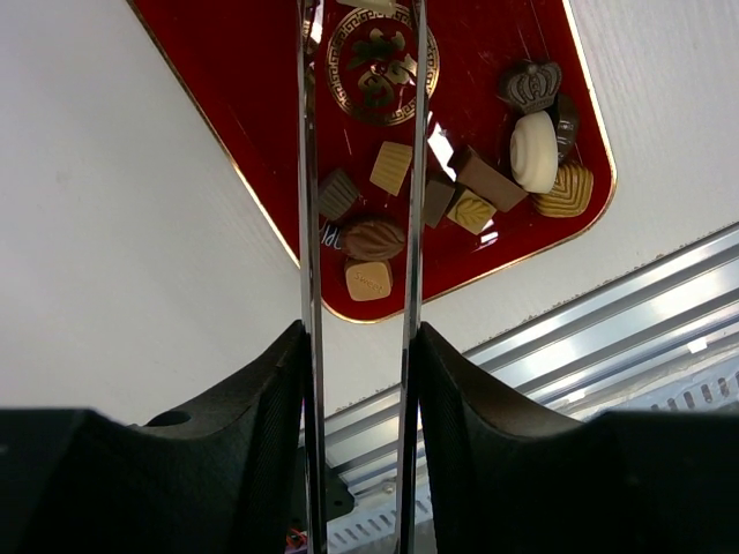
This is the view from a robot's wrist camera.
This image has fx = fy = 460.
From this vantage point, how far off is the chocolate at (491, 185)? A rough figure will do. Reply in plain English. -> Around 9 in.
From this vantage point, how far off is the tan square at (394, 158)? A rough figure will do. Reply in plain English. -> Around 9 in.
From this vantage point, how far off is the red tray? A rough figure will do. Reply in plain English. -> Around 8 in.
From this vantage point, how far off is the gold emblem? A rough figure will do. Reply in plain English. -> Around 9 in.
